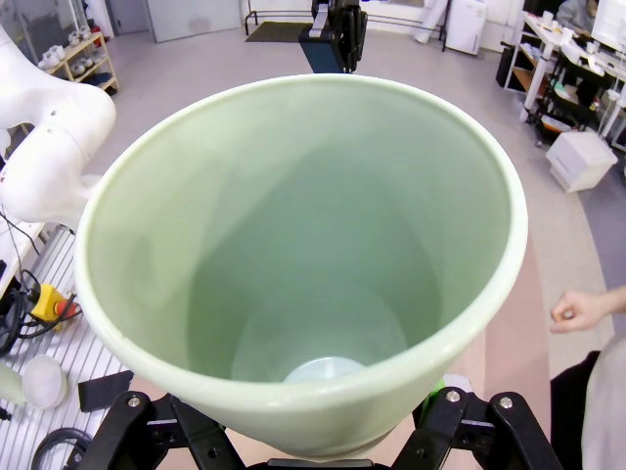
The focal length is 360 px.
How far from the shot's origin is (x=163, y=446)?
0.289 ft

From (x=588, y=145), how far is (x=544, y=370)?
1995mm

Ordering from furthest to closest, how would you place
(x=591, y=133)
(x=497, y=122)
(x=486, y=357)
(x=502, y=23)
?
(x=502, y=23) > (x=497, y=122) > (x=591, y=133) > (x=486, y=357)

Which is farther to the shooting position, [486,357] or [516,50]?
[516,50]

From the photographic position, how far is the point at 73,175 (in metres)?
0.432

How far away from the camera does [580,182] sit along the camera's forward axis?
173.9 centimetres

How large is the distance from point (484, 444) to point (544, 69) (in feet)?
8.821

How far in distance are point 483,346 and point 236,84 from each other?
2.659 meters

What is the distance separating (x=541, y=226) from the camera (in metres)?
1.669

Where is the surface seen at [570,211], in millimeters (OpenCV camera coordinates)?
(1509, -187, 1735)

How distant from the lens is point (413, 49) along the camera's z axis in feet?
9.650

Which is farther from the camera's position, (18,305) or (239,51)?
(239,51)

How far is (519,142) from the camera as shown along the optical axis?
2108 mm

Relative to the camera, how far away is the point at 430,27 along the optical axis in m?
2.929

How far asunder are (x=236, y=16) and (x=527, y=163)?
3.202m

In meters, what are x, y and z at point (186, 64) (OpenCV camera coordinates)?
(-1.224, -1.668, 2.863)

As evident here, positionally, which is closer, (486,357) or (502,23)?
(486,357)

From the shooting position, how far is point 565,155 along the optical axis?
1726mm

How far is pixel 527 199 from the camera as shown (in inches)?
70.48

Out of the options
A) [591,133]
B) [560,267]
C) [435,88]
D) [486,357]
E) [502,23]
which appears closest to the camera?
[486,357]

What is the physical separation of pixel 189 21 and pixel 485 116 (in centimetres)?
317.4

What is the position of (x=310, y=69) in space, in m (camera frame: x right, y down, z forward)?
(-0.058, -1.421, 2.660)
